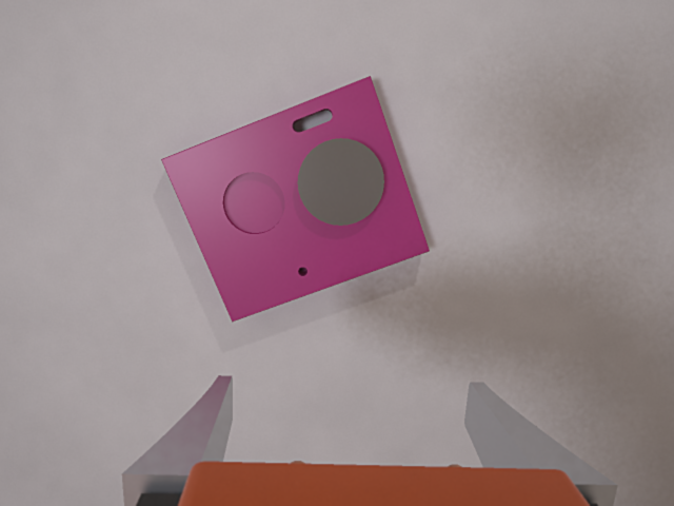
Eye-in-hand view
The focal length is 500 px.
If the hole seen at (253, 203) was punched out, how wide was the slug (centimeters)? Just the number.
3
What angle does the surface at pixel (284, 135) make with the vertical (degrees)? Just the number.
90
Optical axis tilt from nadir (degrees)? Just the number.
13
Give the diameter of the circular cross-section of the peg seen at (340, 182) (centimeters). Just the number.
5
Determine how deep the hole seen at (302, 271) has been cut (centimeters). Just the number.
1
